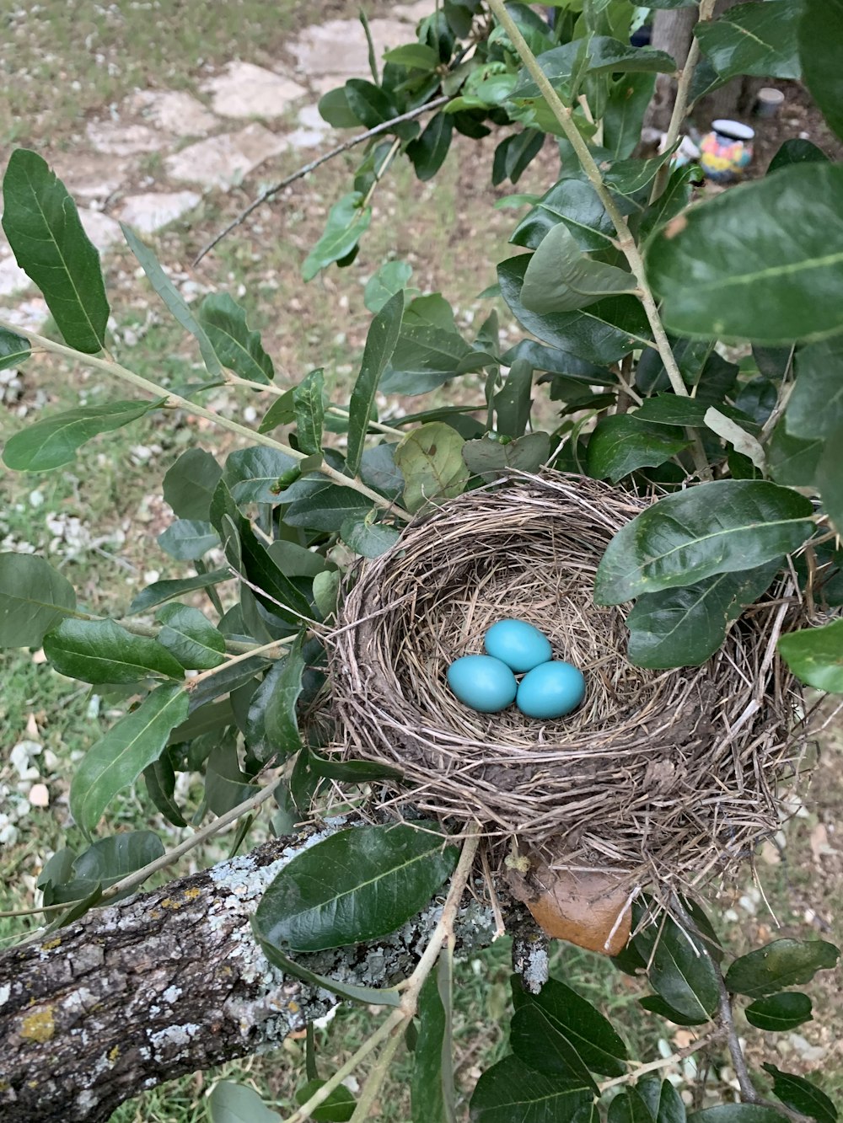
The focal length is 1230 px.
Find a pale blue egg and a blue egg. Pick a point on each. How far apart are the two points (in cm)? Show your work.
Pale blue egg: at (518, 644), depth ~ 50.9 cm
Blue egg: at (482, 683), depth ~ 49.0 cm
Difference in the image plane ~ 2.1 cm
Depth difference = 50.9 - 49.0 = 1.9 cm
Total distance = sqrt(difference in the image plane**2 + depth difference**2) = sqrt(2.1**2 + 1.9**2) = 2.8 cm
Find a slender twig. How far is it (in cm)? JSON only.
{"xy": [317, 164], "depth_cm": 50.0}
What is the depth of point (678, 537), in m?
0.34
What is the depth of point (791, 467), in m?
0.31
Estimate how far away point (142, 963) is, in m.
0.36
